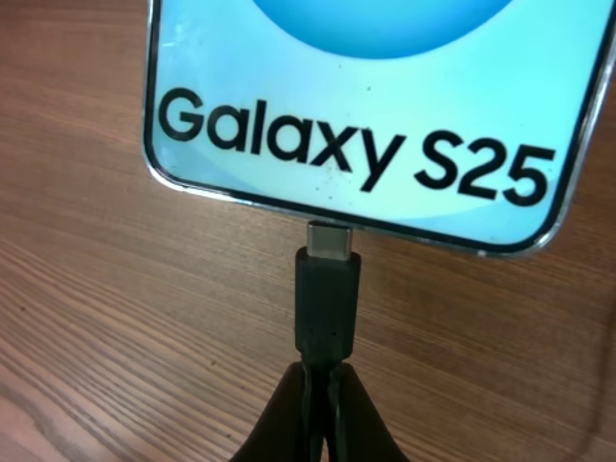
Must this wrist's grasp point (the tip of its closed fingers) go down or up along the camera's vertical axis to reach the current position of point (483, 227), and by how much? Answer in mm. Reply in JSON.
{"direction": "up", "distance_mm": 35}

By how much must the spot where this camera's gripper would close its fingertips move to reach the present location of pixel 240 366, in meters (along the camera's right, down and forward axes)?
(-0.053, 0.066, 0.217)

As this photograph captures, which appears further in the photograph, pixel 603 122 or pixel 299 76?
pixel 603 122

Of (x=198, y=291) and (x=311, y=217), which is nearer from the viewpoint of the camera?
(x=311, y=217)

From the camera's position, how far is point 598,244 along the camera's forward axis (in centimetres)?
25.7

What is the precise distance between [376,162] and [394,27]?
0.068 ft

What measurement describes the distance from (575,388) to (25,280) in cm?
45.1

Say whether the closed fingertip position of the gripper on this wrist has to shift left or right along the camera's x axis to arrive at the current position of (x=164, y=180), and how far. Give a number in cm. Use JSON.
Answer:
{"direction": "left", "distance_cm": 2.9}

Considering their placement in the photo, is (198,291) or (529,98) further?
(198,291)

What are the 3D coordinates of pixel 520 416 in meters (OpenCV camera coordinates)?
(0.131, 0.115, 0.251)

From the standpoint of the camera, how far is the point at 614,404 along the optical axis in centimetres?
23.8

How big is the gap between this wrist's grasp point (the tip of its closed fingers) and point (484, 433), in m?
0.214

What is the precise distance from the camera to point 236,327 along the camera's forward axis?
12.55 inches

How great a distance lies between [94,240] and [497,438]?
13.86 inches

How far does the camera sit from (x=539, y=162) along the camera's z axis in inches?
2.40

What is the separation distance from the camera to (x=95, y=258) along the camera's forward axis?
0.371m

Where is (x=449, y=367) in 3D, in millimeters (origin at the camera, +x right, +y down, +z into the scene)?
(93, 89, 269)

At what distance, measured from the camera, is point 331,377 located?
0.278ft

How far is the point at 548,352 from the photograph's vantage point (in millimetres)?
254

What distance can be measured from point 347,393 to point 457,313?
0.221m

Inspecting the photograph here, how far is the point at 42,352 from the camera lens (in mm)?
368

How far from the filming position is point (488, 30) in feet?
0.199

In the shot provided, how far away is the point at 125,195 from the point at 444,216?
14.24 inches

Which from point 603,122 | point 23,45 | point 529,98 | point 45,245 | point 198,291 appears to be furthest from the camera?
point 23,45

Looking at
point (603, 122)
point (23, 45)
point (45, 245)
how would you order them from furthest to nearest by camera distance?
point (23, 45) → point (45, 245) → point (603, 122)

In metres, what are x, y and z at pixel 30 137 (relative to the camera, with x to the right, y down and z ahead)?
(-0.281, -0.094, 0.427)

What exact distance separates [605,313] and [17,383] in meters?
0.461
